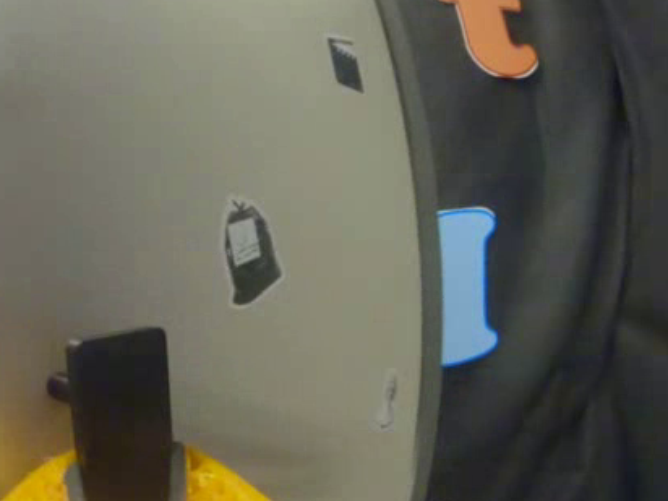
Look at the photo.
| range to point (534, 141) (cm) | 91.2 |
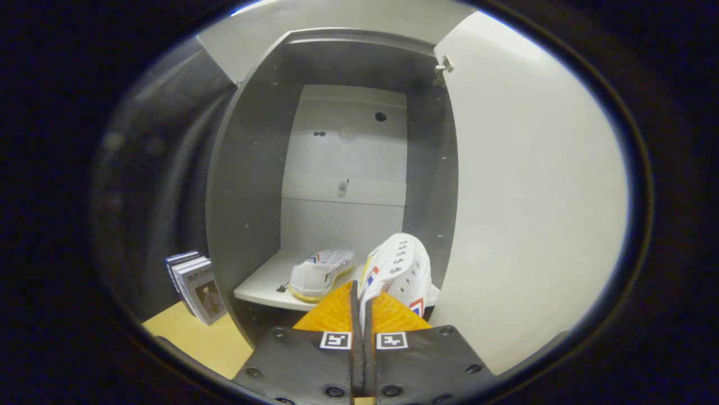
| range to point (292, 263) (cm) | 36.7 |
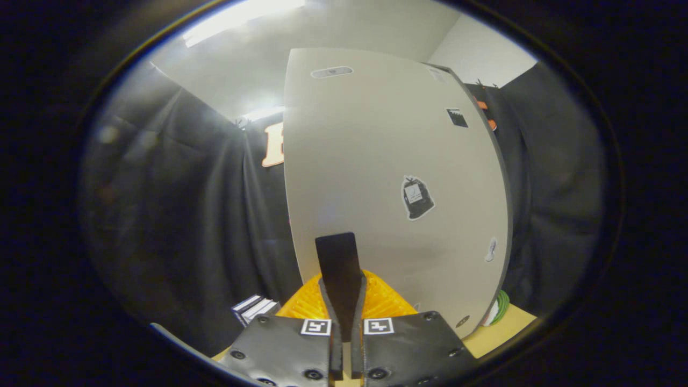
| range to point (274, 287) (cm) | 73.5 |
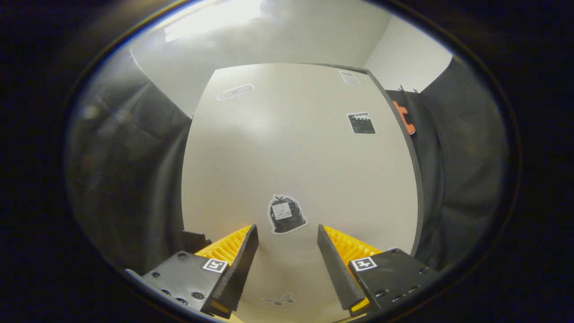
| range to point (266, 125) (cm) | 18.3 |
